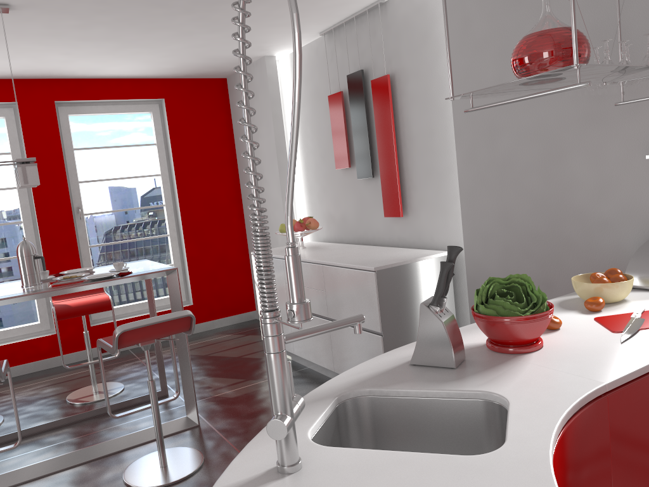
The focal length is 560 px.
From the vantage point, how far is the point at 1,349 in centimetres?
495

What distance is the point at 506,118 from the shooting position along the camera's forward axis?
292cm

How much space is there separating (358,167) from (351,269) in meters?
1.14

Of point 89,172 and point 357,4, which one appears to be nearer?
point 357,4

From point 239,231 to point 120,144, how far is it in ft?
4.86

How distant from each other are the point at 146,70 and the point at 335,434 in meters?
4.61

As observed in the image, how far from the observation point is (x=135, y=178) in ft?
18.4

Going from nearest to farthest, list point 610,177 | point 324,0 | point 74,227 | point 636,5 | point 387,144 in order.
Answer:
point 636,5 < point 610,177 < point 324,0 < point 387,144 < point 74,227

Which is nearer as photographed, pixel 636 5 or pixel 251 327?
pixel 636 5

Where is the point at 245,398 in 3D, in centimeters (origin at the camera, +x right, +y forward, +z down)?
(-54, 386, 106)

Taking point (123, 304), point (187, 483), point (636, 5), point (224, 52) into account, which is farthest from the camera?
point (123, 304)

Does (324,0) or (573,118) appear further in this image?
(324,0)

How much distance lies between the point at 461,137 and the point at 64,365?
123 inches

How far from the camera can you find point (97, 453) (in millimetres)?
3213

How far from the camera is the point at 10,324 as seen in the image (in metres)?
5.09

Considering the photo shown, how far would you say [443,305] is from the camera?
5.05ft

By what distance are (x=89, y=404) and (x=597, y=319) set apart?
3.57 meters

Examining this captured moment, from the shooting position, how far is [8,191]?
5.04 metres

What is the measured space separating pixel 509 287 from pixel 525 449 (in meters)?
0.68

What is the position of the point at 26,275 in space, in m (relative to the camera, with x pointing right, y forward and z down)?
(-1.73, 3.26, 0.19)

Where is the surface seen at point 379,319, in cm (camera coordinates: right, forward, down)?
(33, 335, 46)

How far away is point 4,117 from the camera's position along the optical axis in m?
5.00

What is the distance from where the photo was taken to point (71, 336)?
17.2 feet
